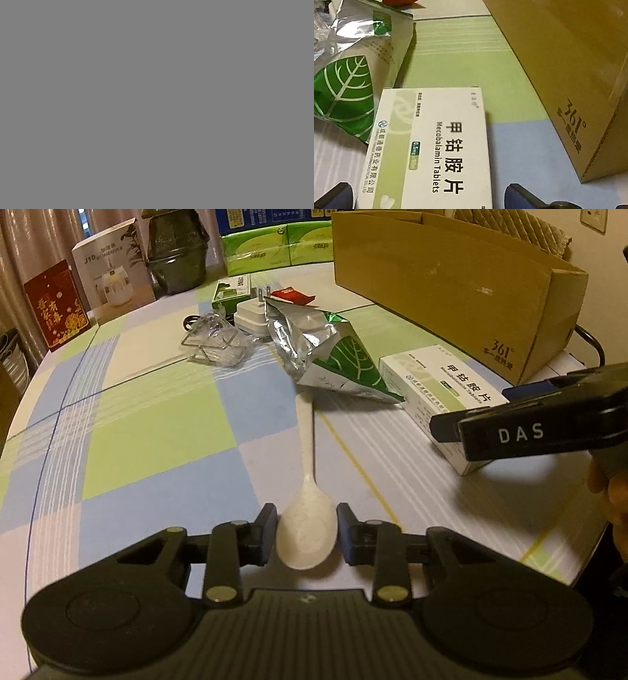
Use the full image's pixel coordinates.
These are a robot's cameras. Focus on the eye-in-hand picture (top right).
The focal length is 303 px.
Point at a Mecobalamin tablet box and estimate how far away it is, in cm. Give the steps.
Position in the image: (430, 172)
Edges: (361, 179), (490, 179)
Span in pixels = 490 - 361 = 129 px
True span ≈ 6.6 cm
Depth = focal length * true span / span in pixels = 303 * 6.6 / 129 = 15.5 cm
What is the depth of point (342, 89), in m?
0.205
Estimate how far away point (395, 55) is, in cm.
25.5
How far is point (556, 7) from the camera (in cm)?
16.8
